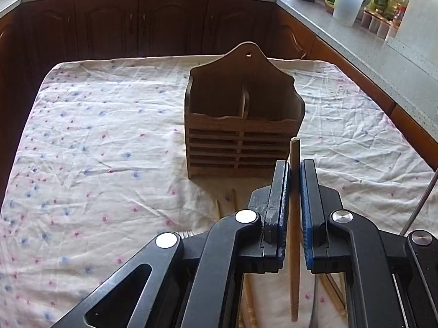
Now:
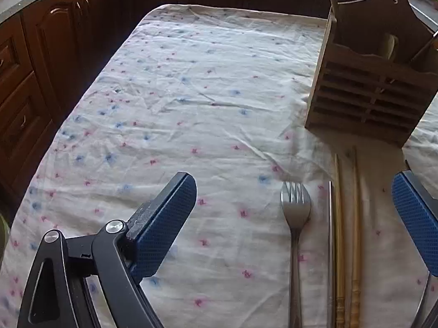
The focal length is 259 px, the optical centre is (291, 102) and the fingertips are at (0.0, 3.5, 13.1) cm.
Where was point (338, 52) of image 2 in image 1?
[196, 119]
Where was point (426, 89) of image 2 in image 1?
[285, 133]
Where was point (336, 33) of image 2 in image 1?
[191, 102]
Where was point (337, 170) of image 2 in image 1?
[219, 214]
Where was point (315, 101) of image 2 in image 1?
[189, 158]
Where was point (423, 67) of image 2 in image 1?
[281, 114]
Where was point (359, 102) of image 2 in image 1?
[227, 154]
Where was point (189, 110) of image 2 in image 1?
[93, 181]
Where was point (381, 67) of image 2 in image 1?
[237, 125]
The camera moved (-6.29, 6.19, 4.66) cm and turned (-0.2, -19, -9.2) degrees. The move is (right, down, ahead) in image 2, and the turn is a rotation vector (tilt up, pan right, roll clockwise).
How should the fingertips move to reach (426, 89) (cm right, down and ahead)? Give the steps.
Match in image 1: (285, 133)
Lens distortion: too large to triangulate
Depth by eye: about 27.3 cm
Right of the camera: about 15.9 cm
Down from the camera: about -1.5 cm
Offset = (right, down, depth) - fingertips = (15.9, -1.5, 27.3) - (0.0, 3.5, 13.1) = (15.9, -5.0, 14.2) cm
Between the fingers? no
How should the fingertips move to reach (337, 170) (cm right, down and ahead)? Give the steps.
Match in image 1: (219, 214)
Lens distortion: too large to triangulate
Depth by eye: about 27.5 cm
Right of the camera: about 5.1 cm
Down from the camera: about 7.5 cm
Offset = (right, down, depth) - fingertips = (5.1, 7.5, 27.5) - (0.0, 3.5, 13.1) = (5.1, 4.0, 14.4) cm
Between the fingers? no
